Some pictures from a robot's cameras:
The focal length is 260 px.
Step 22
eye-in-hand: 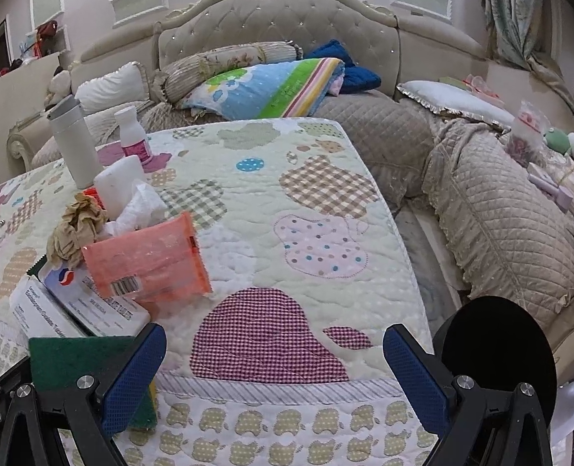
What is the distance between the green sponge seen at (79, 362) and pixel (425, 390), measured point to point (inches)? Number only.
7.5

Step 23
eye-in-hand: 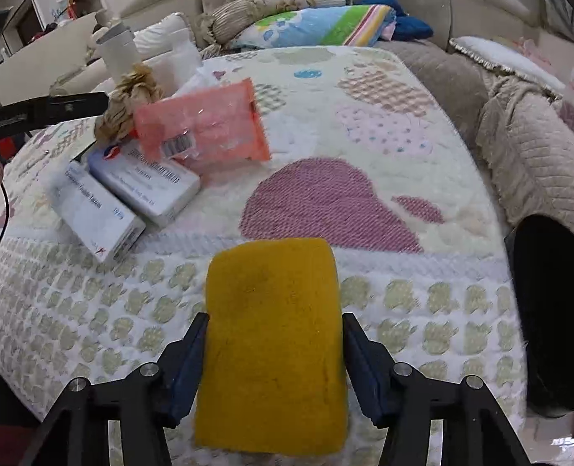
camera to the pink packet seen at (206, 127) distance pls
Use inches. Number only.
6.8

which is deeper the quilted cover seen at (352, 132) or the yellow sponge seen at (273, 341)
quilted cover

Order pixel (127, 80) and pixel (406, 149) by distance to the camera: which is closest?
pixel (127, 80)

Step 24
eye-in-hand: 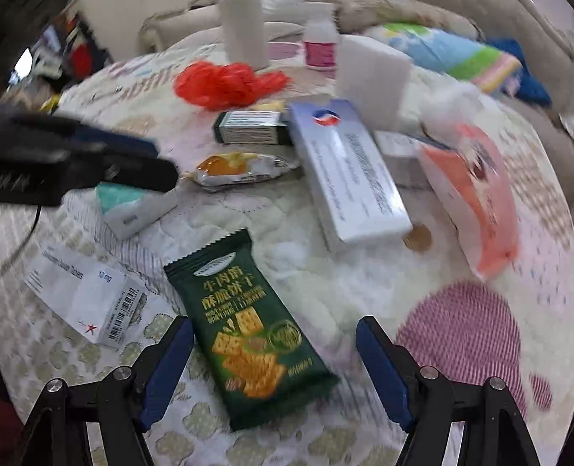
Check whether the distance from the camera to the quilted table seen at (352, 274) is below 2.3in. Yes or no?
No.

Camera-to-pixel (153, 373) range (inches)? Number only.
2.6

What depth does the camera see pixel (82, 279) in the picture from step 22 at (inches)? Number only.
6.8

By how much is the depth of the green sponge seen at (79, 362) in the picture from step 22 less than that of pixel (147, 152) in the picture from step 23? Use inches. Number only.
2.4

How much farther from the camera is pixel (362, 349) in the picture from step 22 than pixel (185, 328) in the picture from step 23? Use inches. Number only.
1.9

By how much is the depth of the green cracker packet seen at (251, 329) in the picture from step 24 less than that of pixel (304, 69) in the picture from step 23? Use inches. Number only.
9.4

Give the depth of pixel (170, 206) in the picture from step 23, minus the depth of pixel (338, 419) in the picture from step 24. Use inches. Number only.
3.2

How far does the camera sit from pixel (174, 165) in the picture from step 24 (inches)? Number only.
4.8

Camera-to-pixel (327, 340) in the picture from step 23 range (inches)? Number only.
3.8

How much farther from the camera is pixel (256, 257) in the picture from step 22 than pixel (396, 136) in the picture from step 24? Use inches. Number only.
3.5

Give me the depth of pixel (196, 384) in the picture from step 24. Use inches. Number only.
4.0

